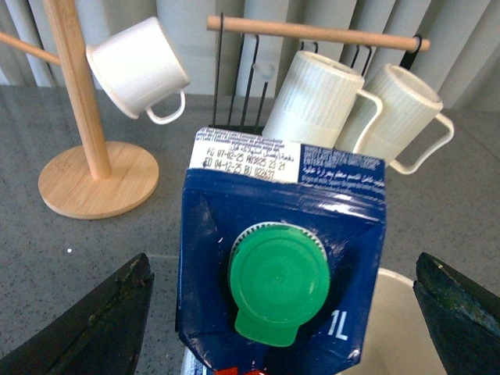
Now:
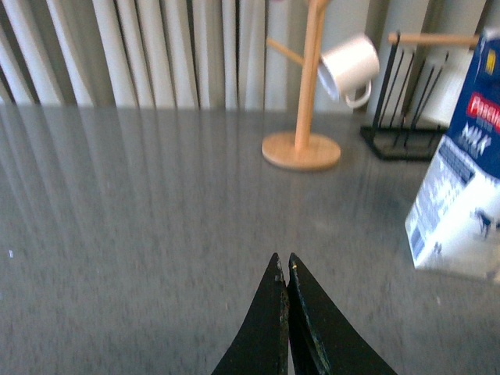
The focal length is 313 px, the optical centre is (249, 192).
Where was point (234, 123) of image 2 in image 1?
[36, 116]
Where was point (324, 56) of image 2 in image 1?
[89, 53]
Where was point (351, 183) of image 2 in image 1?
[151, 242]
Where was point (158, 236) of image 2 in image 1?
out of view
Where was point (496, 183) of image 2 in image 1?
out of view
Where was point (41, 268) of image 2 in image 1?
out of view
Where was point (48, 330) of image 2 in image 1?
out of view
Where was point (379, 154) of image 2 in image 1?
hidden
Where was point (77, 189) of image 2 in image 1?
out of view
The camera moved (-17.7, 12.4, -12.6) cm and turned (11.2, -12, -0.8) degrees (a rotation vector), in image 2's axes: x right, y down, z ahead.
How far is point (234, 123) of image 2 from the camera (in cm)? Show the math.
Same point in image 1: (36, 116)
Lens distortion: small
Without the rotation = (36, 116) rotated by (-11.2, 12, 0.8) degrees = (126, 181)
Disparity in x = 126 - 234 = -108 px
Pixels from centre = 126 - 249 = -123 px
Depth = (focal length * move right - pixels from centre * move ahead) / disparity = (313 * (-17.7) - (-123) * (-12.6)) / (-108) = (-5540.1 - 1549.8) / (-108) = -7089.9 / (-108) = 65.6 cm
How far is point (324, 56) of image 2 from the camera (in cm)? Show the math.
Same point in image 1: (89, 53)
Lens distortion: small
Without the rotation = (89, 53) rotated by (-11.2, 12, 0.8) degrees = (173, 127)
Disparity in x = 173 - 324 = -151 px
Pixels from centre = 173 - 249 = -76 px
Depth = (focal length * move right - pixels from centre * move ahead) / disparity = (313 * (-17.7) - (-76) * (-12.6)) / (-151) = (-5540.1 - 957.6) / (-151) = -6497.7 / (-151) = 43.0 cm
